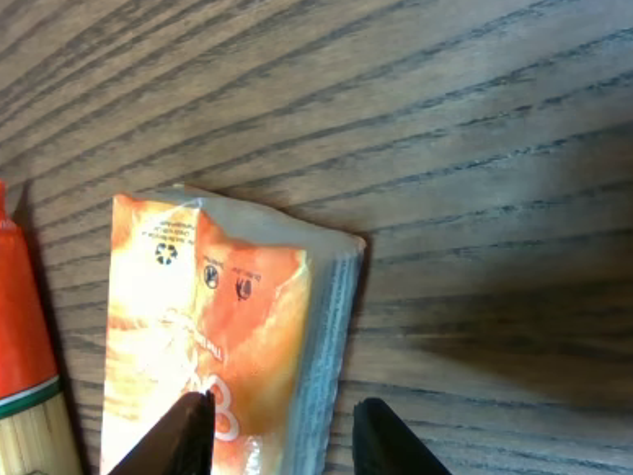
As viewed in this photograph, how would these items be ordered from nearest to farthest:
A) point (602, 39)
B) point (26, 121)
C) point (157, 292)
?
point (602, 39) < point (157, 292) < point (26, 121)

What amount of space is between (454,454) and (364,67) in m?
0.082

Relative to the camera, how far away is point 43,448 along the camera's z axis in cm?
15.6

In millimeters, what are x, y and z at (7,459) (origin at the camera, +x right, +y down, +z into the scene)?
(-91, 65, 149)

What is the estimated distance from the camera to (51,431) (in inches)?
6.25

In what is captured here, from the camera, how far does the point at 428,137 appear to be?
4.09 inches

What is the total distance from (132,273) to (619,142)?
97 mm

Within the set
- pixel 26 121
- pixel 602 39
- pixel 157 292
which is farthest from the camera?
pixel 26 121

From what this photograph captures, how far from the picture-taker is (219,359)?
10.4 cm

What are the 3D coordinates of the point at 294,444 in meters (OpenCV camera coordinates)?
(-0.005, 0.042, 0.108)

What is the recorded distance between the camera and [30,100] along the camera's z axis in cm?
15.4

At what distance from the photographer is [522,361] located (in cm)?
10.3

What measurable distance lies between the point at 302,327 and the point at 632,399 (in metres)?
0.059

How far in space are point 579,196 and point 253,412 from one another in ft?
0.234

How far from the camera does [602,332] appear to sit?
96mm

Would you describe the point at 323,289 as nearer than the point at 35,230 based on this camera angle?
Yes

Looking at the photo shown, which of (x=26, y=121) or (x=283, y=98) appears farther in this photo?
(x=26, y=121)

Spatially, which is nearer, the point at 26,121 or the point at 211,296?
the point at 211,296

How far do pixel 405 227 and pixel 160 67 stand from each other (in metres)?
0.073

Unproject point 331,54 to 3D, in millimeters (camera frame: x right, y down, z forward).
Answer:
(3, -38, 110)

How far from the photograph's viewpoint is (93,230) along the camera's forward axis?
0.493 ft

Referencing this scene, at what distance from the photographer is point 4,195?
0.507 feet

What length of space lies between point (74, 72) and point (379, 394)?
0.118m
